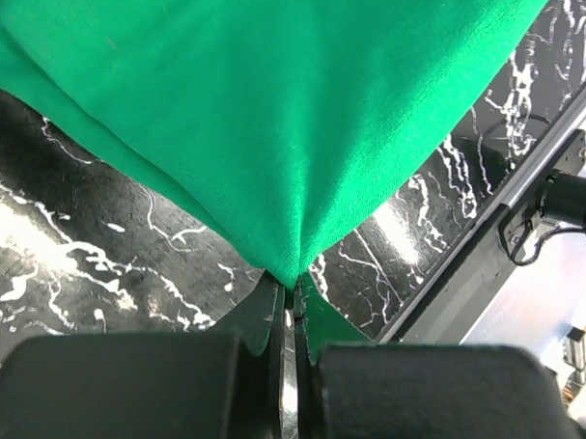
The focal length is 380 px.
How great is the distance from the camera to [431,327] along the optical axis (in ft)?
1.536

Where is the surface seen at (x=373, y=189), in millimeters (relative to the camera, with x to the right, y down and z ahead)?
(28, -10, 132)

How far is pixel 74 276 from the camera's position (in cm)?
22.6

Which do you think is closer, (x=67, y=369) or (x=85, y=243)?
(x=67, y=369)

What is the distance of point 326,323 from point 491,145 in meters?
0.417

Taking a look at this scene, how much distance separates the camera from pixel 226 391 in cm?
4.1

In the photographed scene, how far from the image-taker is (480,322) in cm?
53.8

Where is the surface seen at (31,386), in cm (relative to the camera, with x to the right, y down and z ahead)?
(-2.2, 1.4, 3.1)

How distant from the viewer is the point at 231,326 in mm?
84

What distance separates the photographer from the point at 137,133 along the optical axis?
159 mm

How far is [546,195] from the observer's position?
0.494 metres

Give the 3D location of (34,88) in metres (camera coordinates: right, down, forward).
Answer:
(-0.125, -0.063, 0.181)

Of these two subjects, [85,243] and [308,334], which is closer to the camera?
[308,334]

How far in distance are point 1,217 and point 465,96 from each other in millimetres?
231

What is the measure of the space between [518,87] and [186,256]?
404mm

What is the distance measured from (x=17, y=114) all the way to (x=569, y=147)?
612 millimetres

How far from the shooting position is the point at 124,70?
0.182m

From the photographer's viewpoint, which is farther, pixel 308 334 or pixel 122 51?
pixel 122 51

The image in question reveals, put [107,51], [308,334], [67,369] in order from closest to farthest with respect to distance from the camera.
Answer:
[67,369] < [308,334] < [107,51]

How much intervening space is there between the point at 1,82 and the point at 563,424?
0.769 feet

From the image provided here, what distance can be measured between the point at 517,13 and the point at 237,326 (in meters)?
0.144

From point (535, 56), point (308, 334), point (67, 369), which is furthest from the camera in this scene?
point (535, 56)

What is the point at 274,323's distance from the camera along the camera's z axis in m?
0.089
